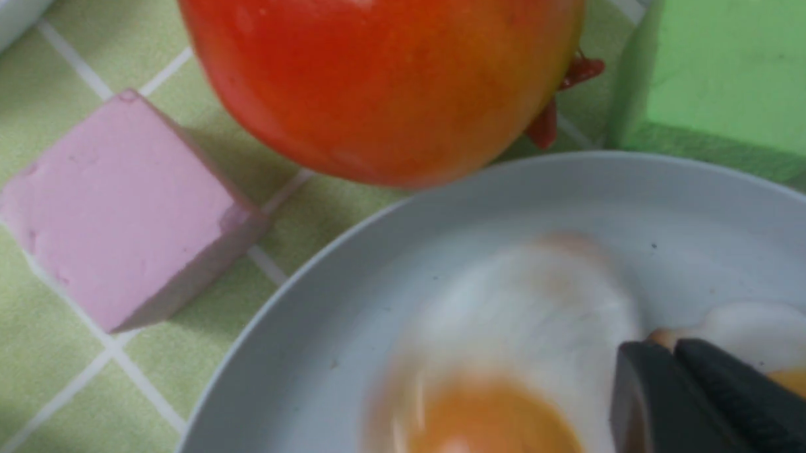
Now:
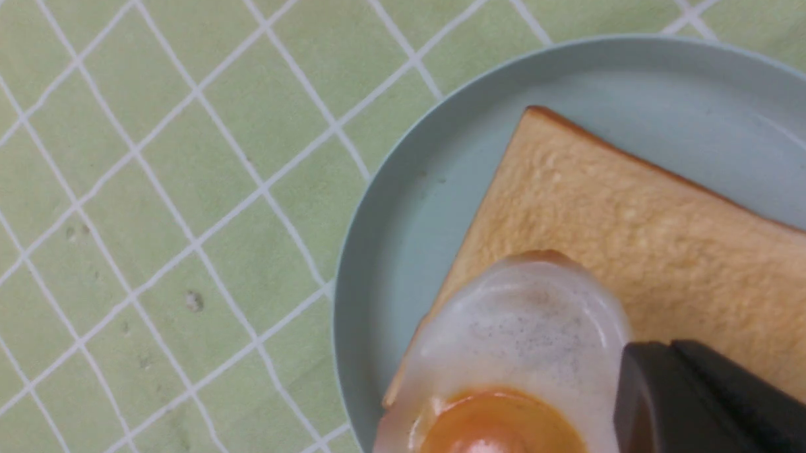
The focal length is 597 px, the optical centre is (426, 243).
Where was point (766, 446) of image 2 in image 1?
on the gripper
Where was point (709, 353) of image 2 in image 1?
on the gripper
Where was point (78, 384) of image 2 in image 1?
out of view
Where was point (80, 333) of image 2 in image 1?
out of view
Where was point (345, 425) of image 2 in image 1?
out of view
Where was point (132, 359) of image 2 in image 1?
out of view
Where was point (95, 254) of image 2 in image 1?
out of view
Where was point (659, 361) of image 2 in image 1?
on the gripper
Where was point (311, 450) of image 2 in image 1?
out of view
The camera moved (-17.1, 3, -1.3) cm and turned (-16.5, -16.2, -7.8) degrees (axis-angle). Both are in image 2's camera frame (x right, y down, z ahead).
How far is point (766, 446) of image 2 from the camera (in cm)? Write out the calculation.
Same point in image 1: it moves with the camera, so can't triangulate
Estimated depth ≈ 8.2 cm
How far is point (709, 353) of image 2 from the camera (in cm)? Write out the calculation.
Same point in image 1: it moves with the camera, so can't triangulate
Estimated depth ≈ 10.3 cm
